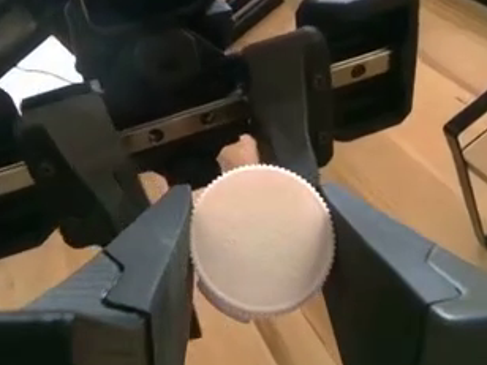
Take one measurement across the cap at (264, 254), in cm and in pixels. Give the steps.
True span ~ 2.6 cm
Endpoints: (248, 167), (275, 313)
Span in the image = sqrt((275 - 248)**2 + (313 - 167)**2) = 148 px
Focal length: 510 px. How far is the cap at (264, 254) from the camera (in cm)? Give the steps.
Distance = focal length * true span / span in the image = 510 * 2.6 / 148 = 9.0 cm
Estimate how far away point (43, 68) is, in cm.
104.1
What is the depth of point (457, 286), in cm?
6.4
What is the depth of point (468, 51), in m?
0.554
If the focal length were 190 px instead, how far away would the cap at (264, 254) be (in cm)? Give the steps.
Distance = focal length * true span / span in the image = 190 * 2.6 / 148 = 3.3 cm
